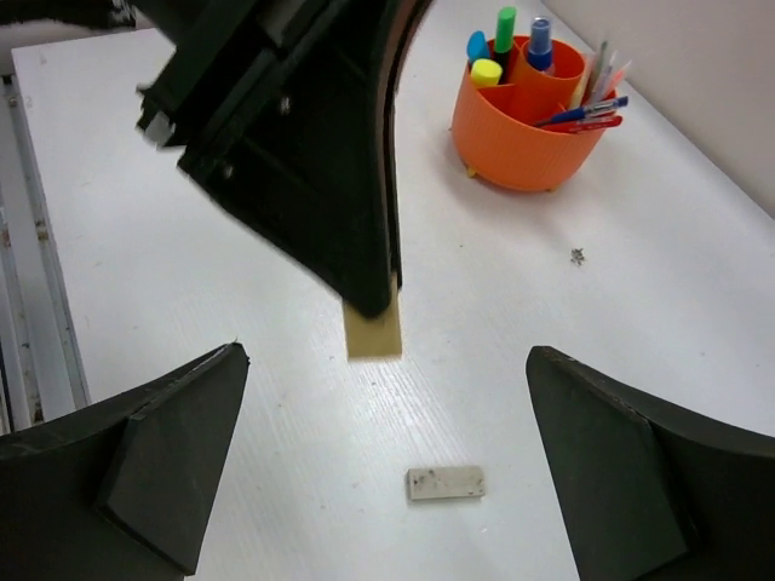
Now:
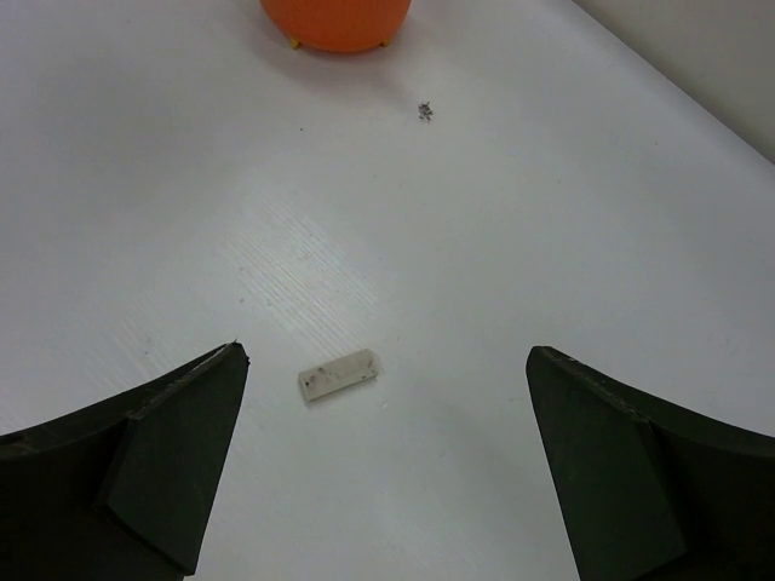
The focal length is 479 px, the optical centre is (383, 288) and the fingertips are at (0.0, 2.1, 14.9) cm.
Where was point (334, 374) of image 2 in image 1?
[443, 482]
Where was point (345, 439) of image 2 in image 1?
[438, 552]
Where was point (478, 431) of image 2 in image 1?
out of view
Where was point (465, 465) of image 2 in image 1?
out of view
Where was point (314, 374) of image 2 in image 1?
[424, 475]
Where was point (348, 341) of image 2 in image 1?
[462, 453]
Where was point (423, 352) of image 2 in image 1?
[533, 487]
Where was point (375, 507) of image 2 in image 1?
out of view
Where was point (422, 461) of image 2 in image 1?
out of view
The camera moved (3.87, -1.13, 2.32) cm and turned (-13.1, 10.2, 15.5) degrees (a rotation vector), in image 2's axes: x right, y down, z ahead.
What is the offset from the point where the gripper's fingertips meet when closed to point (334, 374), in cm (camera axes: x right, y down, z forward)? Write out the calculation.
Same point in image 1: (443, 482)
Lens distortion: small
Without the rotation = (443, 482) rotated by (13.1, -10.2, -15.5) degrees = (389, 353)
Shift in x = 389 - 334 = 55 px
Pixels from centre = 389 - 383 = 6 px
Depth = (focal length × move right - pixels from centre × move ahead) / shift = (479 × 3.87 - 6 × 2.32) / 55 = (1853.73 - 13.92) / 55 = 1839.81 / 55 = 33.5 cm
Right of the camera = (x - centre x) × depth / focal length = (334 - 383) × 33.5 / 479 = -3.4 cm
Down from the camera = (y - centre y) × depth / focal length = (374 - 288) × 33.5 / 479 = 6.0 cm
Offset = (right, down, depth) - fingertips = (-3.4, 6.0, 33.5) - (0.0, 2.1, 14.9) = (-3.4, 3.9, 18.6) cm
Would closing now pinch that exact spot? no
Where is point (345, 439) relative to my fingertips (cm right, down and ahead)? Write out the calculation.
Same point in image 1: (438, 552)
Lens distortion: small
Without the rotation = (438, 552) rotated by (13.1, -10.2, -15.5) degrees = (400, 411)
Shift in x = 400 - 345 = 55 px
Pixels from centre = 400 - 383 = 17 px
Depth = (focal length × move right - pixels from centre × move ahead) / shift = (479 × 3.87 - 17 × 2.32) / 55 = (1853.73 - 39.44) / 55 = 1814.29 / 55 = 33.0 cm
Right of the camera = (x - centre x) × depth / focal length = (345 - 383) × 33.0 / 479 = -2.6 cm
Down from the camera = (y - centre y) × depth / focal length = (439 - 288) × 33.0 / 479 = 10.4 cm
Offset = (right, down, depth) - fingertips = (-2.6, 10.4, 33.0) - (0.0, 2.1, 14.9) = (-2.6, 8.3, 18.1) cm
Would closing now pinch that exact spot? no
